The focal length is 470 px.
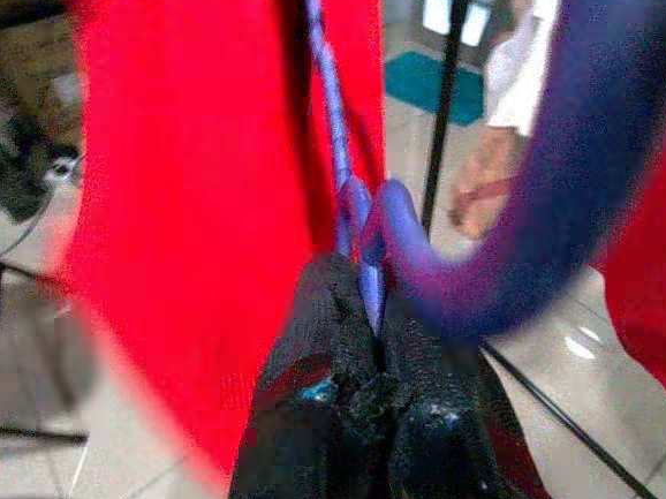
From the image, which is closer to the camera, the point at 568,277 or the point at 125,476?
the point at 568,277

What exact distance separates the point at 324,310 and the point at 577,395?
1037 mm

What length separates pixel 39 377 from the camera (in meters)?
1.01

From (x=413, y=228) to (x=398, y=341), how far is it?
0.02 m

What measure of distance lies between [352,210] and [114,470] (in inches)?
38.40

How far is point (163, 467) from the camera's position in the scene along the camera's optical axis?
87.9 centimetres

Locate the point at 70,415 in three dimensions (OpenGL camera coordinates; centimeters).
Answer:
(-53.1, -33.6, -95.1)

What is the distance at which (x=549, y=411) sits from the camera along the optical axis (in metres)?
0.92

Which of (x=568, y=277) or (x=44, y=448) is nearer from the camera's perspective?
(x=568, y=277)

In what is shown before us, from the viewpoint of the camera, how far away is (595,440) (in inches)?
34.69

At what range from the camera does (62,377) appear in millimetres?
1007

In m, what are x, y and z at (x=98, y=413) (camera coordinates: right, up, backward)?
(-0.474, -0.331, -0.950)

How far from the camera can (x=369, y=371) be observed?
0.06 m

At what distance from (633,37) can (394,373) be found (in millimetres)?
49

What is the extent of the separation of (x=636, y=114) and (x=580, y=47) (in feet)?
0.03

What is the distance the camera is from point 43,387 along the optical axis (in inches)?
39.18

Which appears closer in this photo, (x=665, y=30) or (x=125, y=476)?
(x=665, y=30)

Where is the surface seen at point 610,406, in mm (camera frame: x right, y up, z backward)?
(543, -307, -926)

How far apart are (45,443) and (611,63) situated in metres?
1.12

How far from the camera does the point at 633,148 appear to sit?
56 mm

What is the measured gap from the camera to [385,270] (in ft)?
0.25
